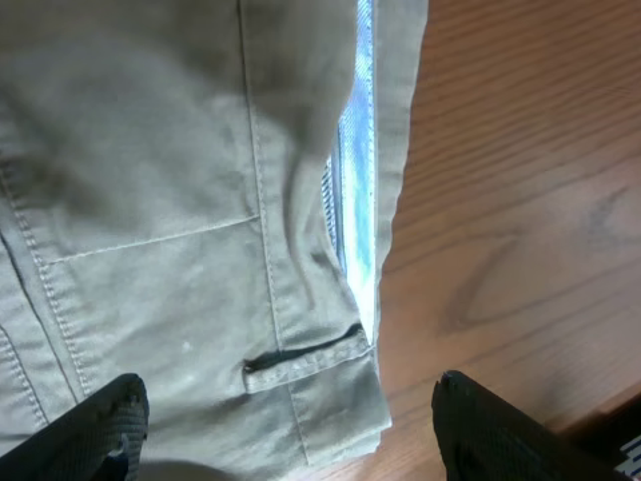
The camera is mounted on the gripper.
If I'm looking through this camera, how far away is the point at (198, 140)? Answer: around 14.1 cm
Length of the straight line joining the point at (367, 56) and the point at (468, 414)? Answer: around 12.2 cm
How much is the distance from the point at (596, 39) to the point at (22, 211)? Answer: around 23.8 cm
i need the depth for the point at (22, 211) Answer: around 12.8 cm
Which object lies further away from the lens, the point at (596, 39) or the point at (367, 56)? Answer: the point at (596, 39)
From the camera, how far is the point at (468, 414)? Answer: around 7.8 cm
